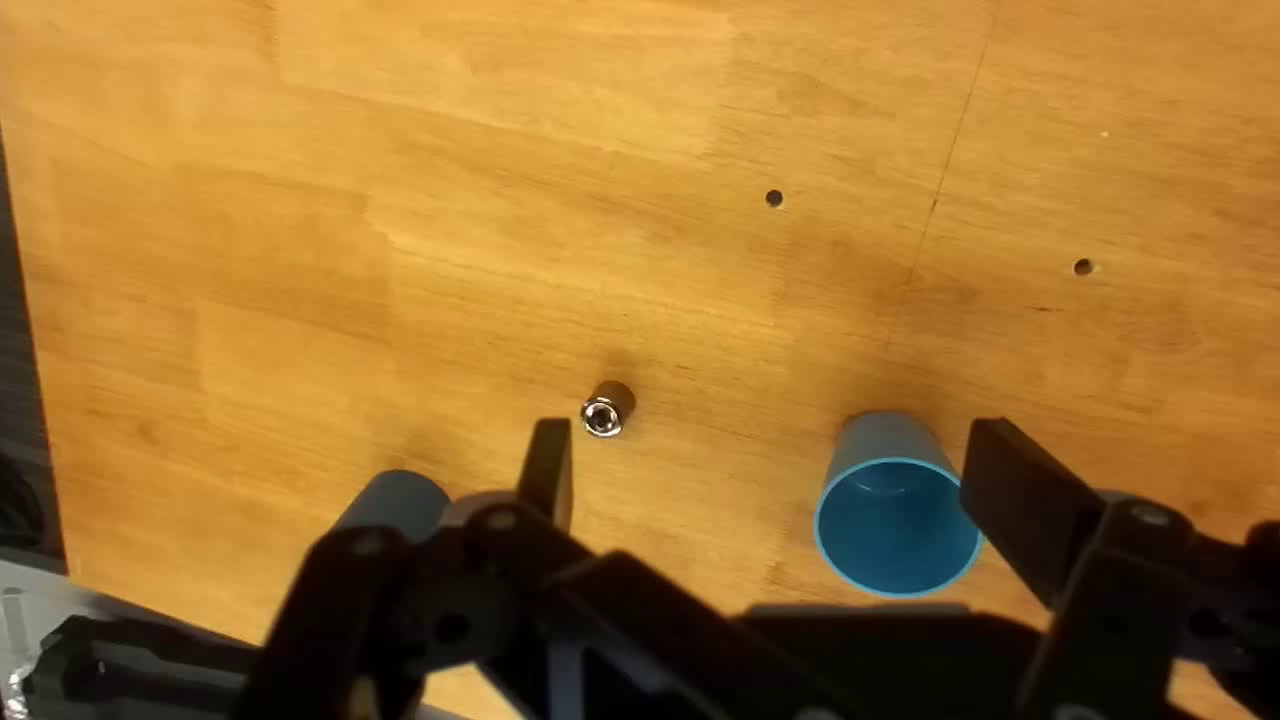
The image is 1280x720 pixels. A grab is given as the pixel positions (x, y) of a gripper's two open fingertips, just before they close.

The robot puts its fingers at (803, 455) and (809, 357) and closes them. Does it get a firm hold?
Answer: No

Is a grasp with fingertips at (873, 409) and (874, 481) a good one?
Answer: Yes

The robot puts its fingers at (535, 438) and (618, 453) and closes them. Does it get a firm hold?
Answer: No

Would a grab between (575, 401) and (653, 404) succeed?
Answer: Yes

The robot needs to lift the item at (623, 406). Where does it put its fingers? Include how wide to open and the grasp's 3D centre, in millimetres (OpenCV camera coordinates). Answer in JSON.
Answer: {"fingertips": [[580, 380], [644, 424]], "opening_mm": 48, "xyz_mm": [-19, 24, 452]}

